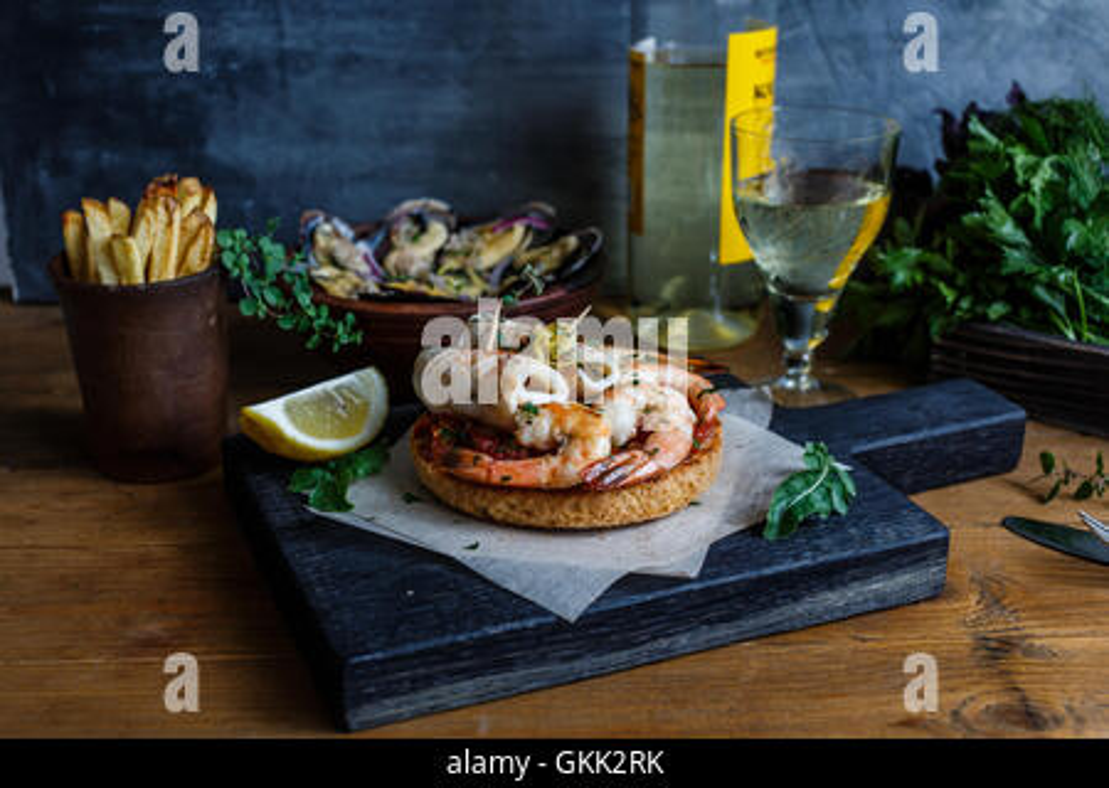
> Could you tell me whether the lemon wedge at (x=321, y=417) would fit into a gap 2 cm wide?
No.
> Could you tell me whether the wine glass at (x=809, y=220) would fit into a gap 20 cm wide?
Yes.
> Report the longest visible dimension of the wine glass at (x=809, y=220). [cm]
14.9 cm.
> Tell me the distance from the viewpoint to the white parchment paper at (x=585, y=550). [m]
0.716 m.
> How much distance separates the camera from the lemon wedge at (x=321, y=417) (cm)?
79.2 cm.
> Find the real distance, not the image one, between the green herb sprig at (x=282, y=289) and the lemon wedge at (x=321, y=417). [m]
0.111 m.
